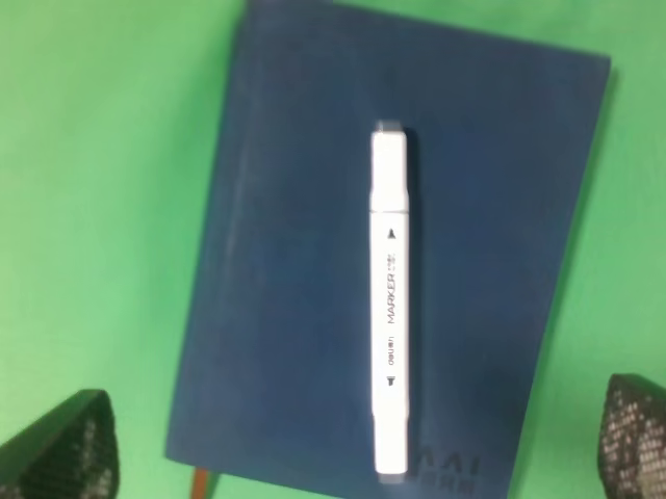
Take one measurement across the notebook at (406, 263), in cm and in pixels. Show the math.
Actual span ≈ 16.2 cm
Edges: (205, 223), (554, 293)
Apparent span = sqrt((554 - 205)^2 + (293 - 223)^2) = 356 px
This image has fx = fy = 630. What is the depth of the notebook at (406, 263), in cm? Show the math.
Depth = focal length * actual span / apparent span = 630 * 16.2 / 356 = 28.7 cm
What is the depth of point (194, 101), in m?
0.30
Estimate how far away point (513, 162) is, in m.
0.28
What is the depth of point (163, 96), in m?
0.30
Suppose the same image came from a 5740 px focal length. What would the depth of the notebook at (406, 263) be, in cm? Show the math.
Depth = focal length * actual span / apparent span = 5740 * 16.2 / 356 = 261.2 cm
